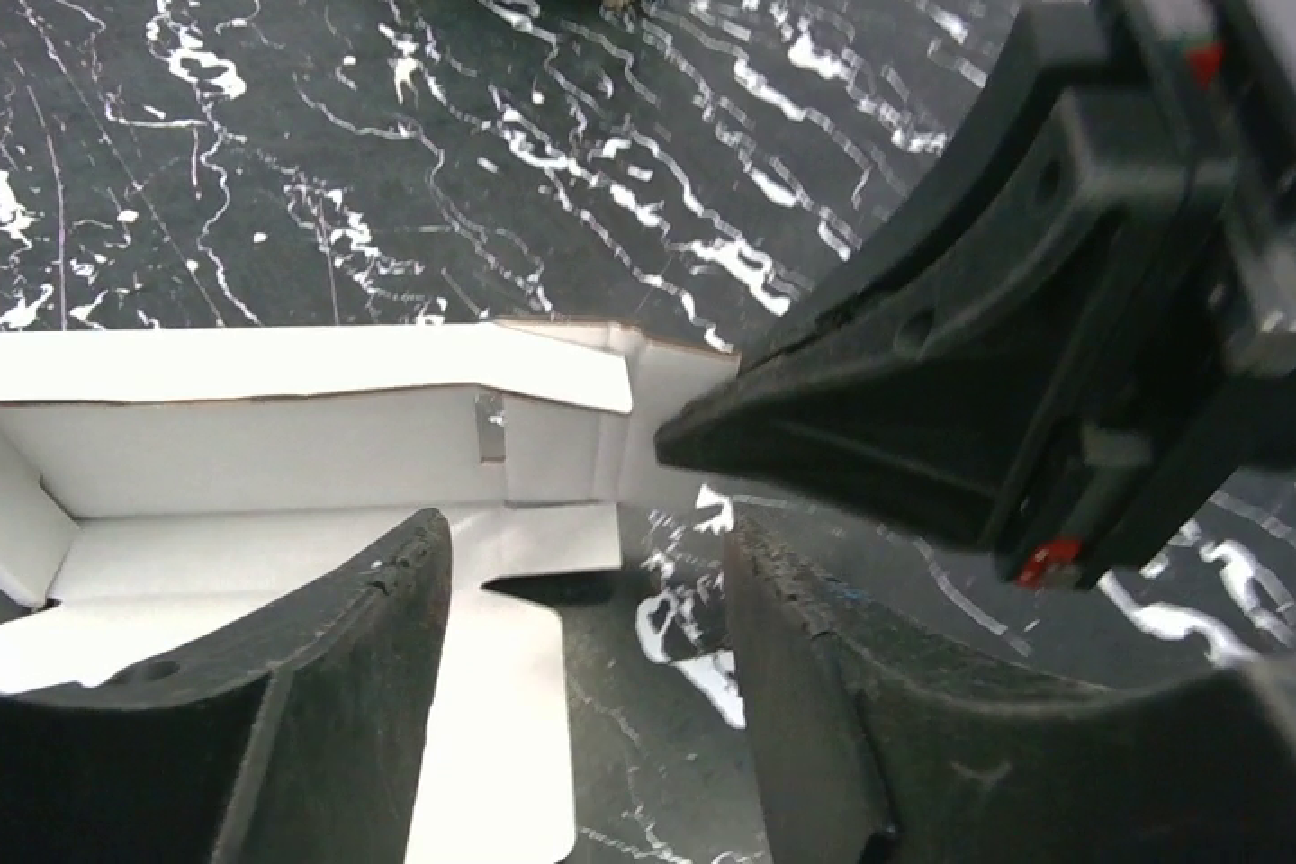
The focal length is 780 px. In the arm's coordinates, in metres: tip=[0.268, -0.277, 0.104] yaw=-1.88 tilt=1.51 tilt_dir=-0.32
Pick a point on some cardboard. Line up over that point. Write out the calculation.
Cardboard: pixel (152, 472)
Where the gripper would land: (531, 682)
Error right in the image ≈ -0.103 m
Error up in the image ≈ 0.035 m
Image right, in the arm's axes = (cos(yaw), sin(yaw)) = (cos(-1.88), sin(-1.88)) = (-0.304, -0.953)
Image up, in the arm's axes = (-sin(yaw), cos(yaw)) = (0.953, -0.304)
Move = error right × image right + error up × image up = -0.103 × (-0.304, -0.953) + 0.035 × (0.953, -0.304) = (0.065, 0.088) m
New position = tip + move = (0.268, -0.277) + (0.065, 0.088) = (0.333, -0.189) m
Length of the move = √(0.065² + 0.088²) = 0.109 m
Already lined up (within 0.02 m)? 0.109 ≥ 0.02, so no
